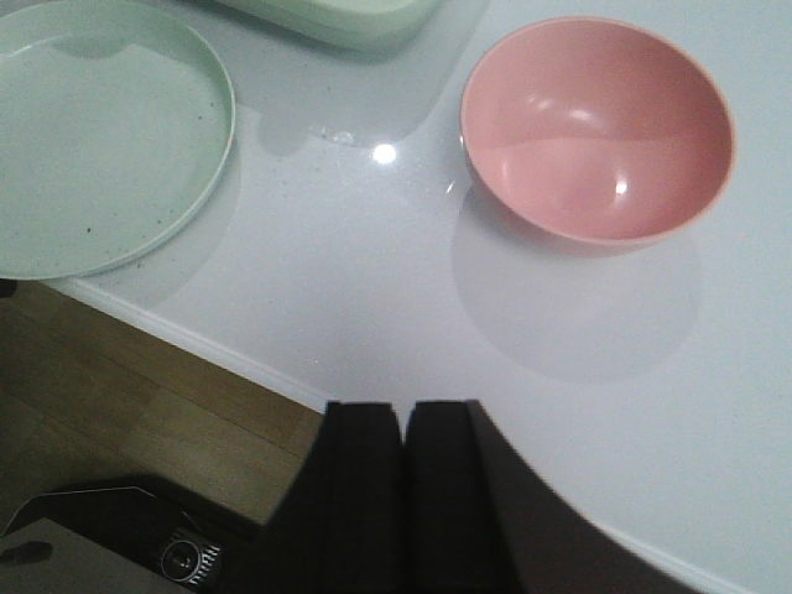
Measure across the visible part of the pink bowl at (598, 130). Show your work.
Real span ~ 13.3 cm
Opposite edges: (473, 70), (718, 192)
Apparent span = sqrt((718 - 473)**2 + (192 - 70)**2) = 274 px
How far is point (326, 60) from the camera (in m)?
0.383
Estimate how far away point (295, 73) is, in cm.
37.8
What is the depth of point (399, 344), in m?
0.319
